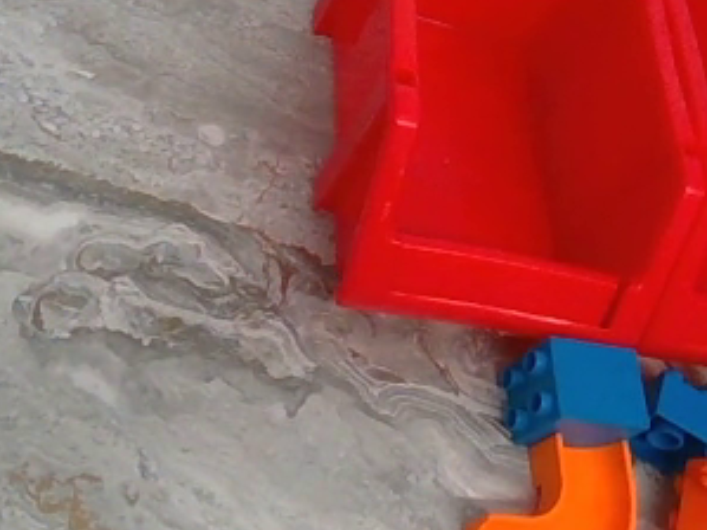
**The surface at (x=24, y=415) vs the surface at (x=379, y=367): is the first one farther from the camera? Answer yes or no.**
No.

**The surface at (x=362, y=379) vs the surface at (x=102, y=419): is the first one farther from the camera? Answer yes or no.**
Yes.

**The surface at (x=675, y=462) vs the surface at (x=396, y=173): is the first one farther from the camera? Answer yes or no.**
Yes.

